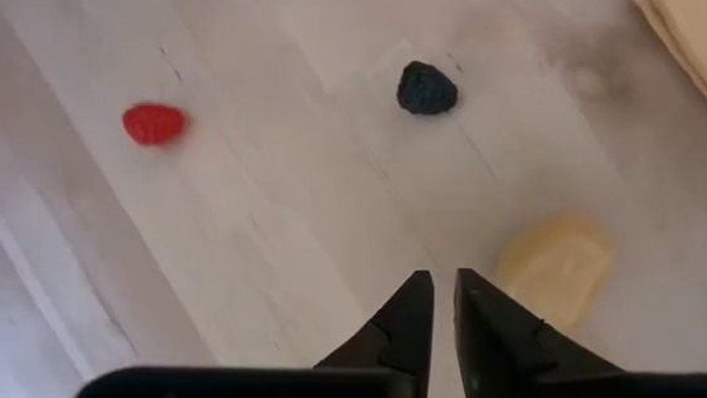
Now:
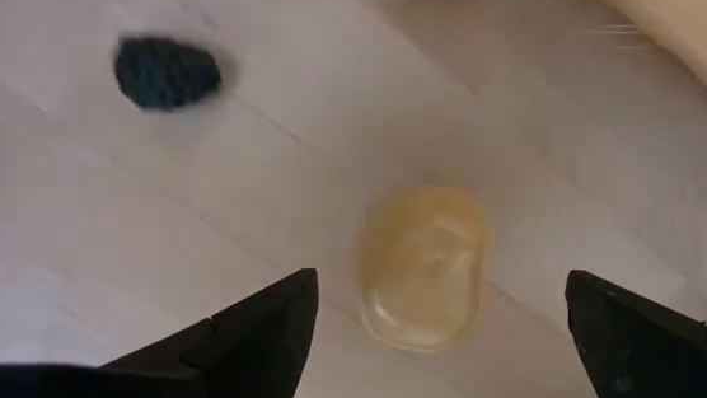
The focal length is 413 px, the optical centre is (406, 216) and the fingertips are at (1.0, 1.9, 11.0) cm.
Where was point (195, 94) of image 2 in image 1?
[436, 110]
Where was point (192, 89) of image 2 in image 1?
[437, 106]
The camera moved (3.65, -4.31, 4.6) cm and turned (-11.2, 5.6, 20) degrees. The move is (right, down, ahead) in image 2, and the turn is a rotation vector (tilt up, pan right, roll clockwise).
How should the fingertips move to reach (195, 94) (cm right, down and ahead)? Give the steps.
In image 1: (436, 110)
Lens distortion: small
Corrected for the turn = (436, 110) rotated by (11.2, -5.6, -20) degrees = (341, 22)
Disparity in x = 341 - 195 = 146 px
Pixels from centre = 341 - 406 = -65 px
Depth = (focal length · move right - pixels from centre · move ahead) / disparity = (413 · 3.65 - (-65) · 4.6) / 146 = (1507.45 - (-299)) / 146 = 1806.45 / 146 = 12.4 cm
Right of the camera = (x - centre x) · depth / focal length = (195 - 406) · 12.4 / 413 = -6.3 cm
Down from the camera = (y - centre y) · depth / focal length = (94 - 216) · 12.4 / 413 = -3.7 cm
From the fingertips = (right, down, depth) - fingertips = (-6.3, -3.7, 12.4) - (1.0, 1.9, 11.0) = (-7.3, -5.6, 1.4) cm
Would closing now pinch that exact spot? no
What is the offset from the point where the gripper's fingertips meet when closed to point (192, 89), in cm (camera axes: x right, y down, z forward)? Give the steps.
In image 1: (437, 106)
Lens distortion: small
Corrected for the turn = (437, 106) rotated by (11.2, -5.6, -20) degrees = (341, 18)
Disparity in x = 341 - 192 = 149 px
Pixels from centre = 341 - 406 = -65 px
Depth = (focal length · move right - pixels from centre · move ahead) / disparity = (413 · 3.65 - (-65) · 4.6) / 149 = (1507.45 - (-299)) / 149 = 1806.45 / 149 = 12.1 cm
Right of the camera = (x - centre x) · depth / focal length = (192 - 406) · 12.1 / 413 = -6.3 cm
Down from the camera = (y - centre y) · depth / focal length = (89 - 216) · 12.1 / 413 = -3.7 cm
From the fingertips = (right, down, depth) - fingertips = (-6.3, -3.7, 12.1) - (1.0, 1.9, 11.0) = (-7.3, -5.6, 1.1) cm
Would closing now pinch that exact spot? no
